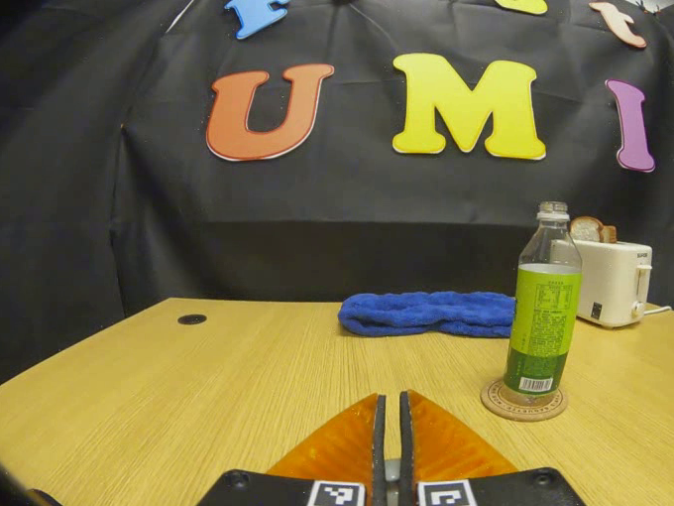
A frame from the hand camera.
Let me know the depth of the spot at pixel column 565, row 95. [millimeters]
523 millimeters from the camera.
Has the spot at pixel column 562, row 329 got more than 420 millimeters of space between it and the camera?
Nope.
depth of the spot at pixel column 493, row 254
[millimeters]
Estimated at 579 millimeters.
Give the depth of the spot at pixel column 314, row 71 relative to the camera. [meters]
0.650 meters, roughly.
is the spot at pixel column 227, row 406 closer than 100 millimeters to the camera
Nope.
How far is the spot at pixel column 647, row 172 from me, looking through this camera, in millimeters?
I'd estimate 473 millimeters.
